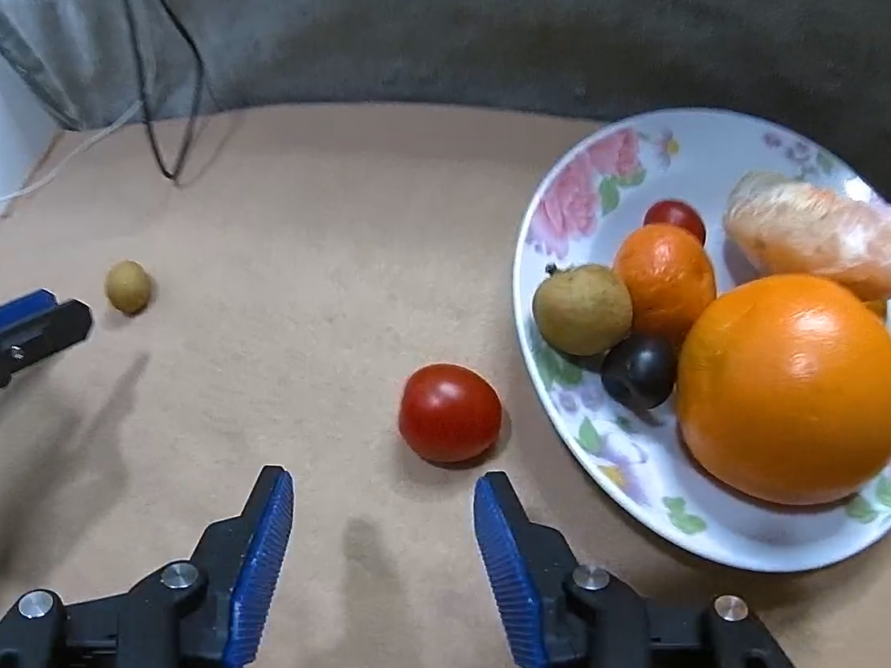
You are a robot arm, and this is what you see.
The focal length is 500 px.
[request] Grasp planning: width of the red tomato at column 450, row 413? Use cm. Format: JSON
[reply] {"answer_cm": 3.3}
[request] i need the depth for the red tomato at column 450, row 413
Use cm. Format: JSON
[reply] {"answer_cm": 14.4}
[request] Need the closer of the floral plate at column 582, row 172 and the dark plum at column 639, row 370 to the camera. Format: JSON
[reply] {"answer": "dark plum"}
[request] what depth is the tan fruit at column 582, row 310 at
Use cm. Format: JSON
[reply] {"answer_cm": 12.8}
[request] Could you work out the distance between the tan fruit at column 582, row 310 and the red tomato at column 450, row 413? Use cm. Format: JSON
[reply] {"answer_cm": 4.8}
